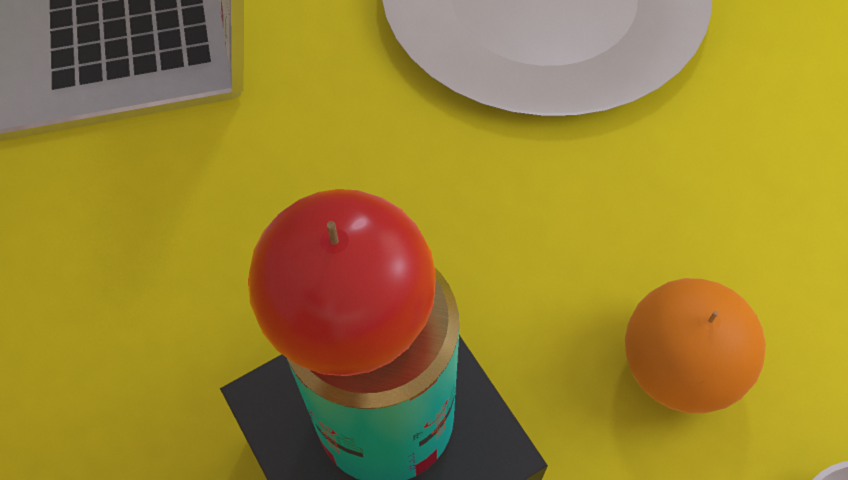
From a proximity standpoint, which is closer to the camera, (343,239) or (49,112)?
(343,239)

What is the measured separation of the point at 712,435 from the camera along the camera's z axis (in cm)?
51.1

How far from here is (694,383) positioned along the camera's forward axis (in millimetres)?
468

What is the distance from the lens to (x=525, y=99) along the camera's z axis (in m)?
0.611

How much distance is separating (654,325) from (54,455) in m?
0.346

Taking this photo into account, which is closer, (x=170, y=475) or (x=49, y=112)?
(x=170, y=475)

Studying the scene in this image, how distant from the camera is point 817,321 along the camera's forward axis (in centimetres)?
54.4

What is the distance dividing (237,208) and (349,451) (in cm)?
25.9

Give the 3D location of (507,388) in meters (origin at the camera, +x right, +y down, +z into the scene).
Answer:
(0.049, 0.088, 0.526)

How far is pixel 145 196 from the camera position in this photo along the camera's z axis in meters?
0.592

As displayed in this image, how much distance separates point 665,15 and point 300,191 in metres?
0.296

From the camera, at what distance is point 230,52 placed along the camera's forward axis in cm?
59.6

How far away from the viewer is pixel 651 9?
0.656 m

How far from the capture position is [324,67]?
643 millimetres

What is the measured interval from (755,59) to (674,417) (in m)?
0.281

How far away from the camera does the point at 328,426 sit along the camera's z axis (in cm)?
35.1

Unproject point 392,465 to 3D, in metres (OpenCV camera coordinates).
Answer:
(-0.014, 0.098, 0.385)

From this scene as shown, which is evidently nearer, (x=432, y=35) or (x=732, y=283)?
(x=732, y=283)

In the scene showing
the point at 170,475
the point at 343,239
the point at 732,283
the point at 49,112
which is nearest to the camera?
the point at 343,239

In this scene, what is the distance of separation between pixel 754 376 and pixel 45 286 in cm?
42.7

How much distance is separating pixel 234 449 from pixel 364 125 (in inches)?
9.32

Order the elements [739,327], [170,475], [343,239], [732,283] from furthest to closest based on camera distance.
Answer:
1. [732,283]
2. [170,475]
3. [739,327]
4. [343,239]

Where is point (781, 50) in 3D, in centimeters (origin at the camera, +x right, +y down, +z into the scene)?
(26.0, -13.8, 64.6)
